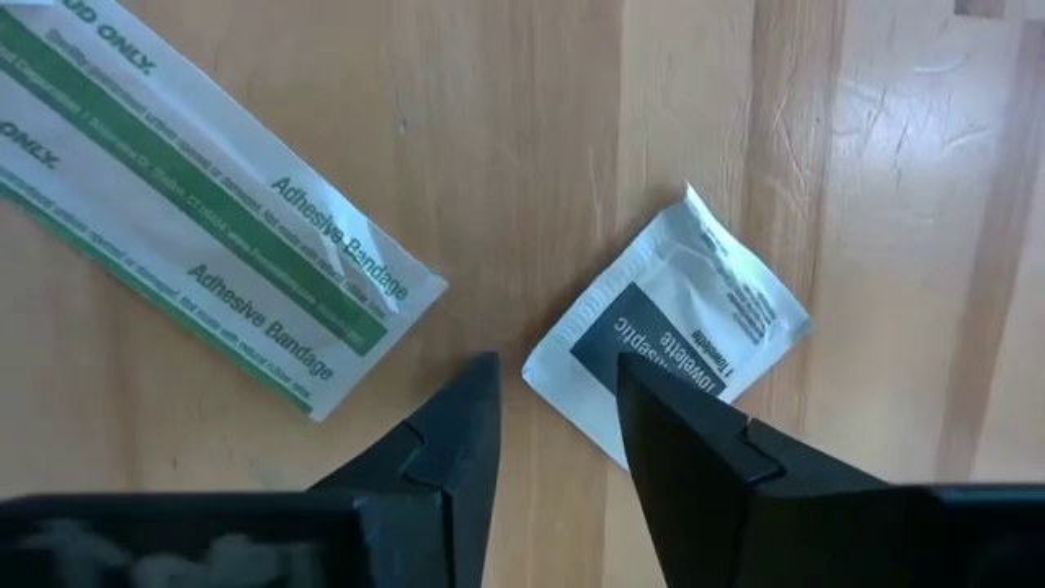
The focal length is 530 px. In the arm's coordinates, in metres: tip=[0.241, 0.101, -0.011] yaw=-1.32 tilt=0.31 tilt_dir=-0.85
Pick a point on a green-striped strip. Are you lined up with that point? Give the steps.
Green-striped strip: at (92, 113)
Going straight down, the gripper lands at: (565, 375)
Offset right in the picture ≈ -0.076 m
Offset up in the picture ≈ 0.049 m
Picture right, in the arm's axes = (cos(yaw), sin(yaw)) = (cos(-1.32), sin(-1.32)) = (0.248, -0.969)
Picture up, in the arm's axes = (-sin(yaw), cos(yaw)) = (0.969, 0.248)
Move = offset right * picture right + offset up * picture up = -0.076 * (0.248, -0.969) + 0.049 * (0.969, 0.248) = (0.029, 0.086) m
Goal = tip + move = (0.241, 0.101) + (0.029, 0.086) = (0.270, 0.187) m
Length of the move = sqrt(0.029^2 + 0.086^2) = 0.091 m
Lined up (within 0.02 m)? 0.091 >= 0.02, so no
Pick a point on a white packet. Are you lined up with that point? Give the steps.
White packet: at (688, 304)
Going straight down, the gripper lands at: (565, 375)
Offset right in the picture ≈ 0.029 m
Offset up in the picture ≈ 0.013 m
Picture right, in the arm's axes = (cos(yaw), sin(yaw)) = (cos(-1.32), sin(-1.32)) = (0.248, -0.969)
Picture up, in the arm's axes = (-sin(yaw), cos(yaw)) = (0.969, 0.248)
Move = offset right * picture right + offset up * picture up = 0.029 * (0.248, -0.969) + 0.013 * (0.969, 0.248) = (0.020, -0.025) m
Goal = tip + move = (0.241, 0.101) + (0.020, -0.025) = (0.261, 0.076) m
Length of the move = sqrt(0.020^2 + (-0.025)^2) = 0.032 m
Lined up (within 0.02 m)? 0.032 >= 0.02, so no
